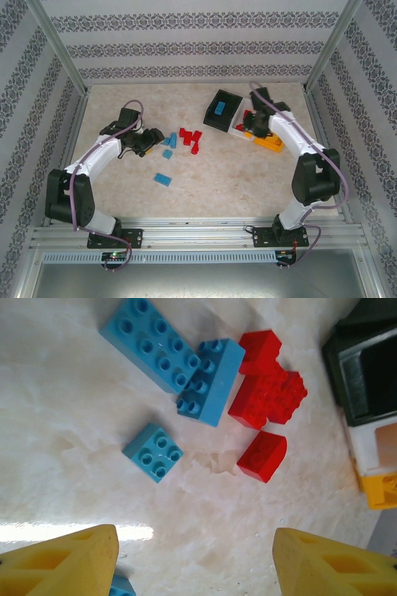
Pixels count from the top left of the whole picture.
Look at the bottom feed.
Prompt: Determine the physical width of the small blue lego at (x=153, y=453).
Response: around 35 mm

Prompt: Quick one: depth of the small blue lego at (x=153, y=453)?
Response: around 178 mm

